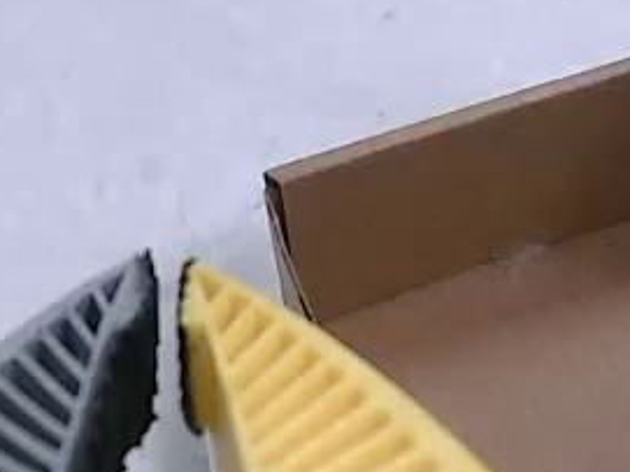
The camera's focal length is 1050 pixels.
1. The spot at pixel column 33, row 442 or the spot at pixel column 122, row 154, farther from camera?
The spot at pixel column 122, row 154.
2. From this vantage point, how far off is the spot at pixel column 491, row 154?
8.4 inches.
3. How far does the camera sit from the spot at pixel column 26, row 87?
11.5 inches.
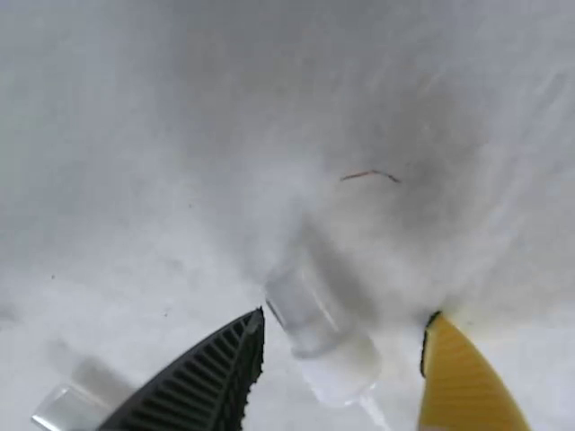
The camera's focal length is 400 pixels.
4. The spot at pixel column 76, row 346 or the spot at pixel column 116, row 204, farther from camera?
The spot at pixel column 76, row 346.
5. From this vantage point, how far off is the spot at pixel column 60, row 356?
7.0 inches.
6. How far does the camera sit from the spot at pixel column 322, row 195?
4.9 inches.
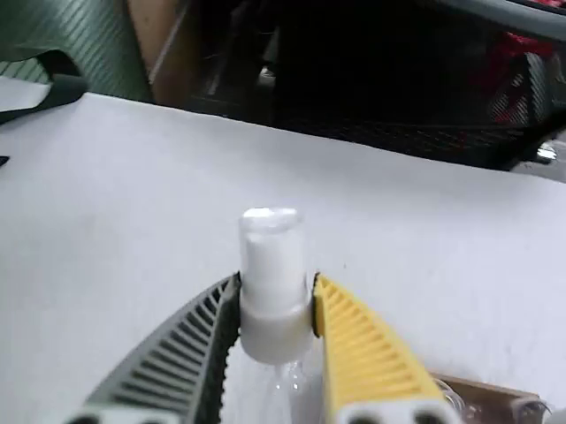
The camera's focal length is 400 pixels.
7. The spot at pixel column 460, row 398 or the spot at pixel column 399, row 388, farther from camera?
The spot at pixel column 460, row 398.
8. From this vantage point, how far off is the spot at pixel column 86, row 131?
17.6 inches.
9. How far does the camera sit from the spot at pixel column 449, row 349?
15.3 inches.
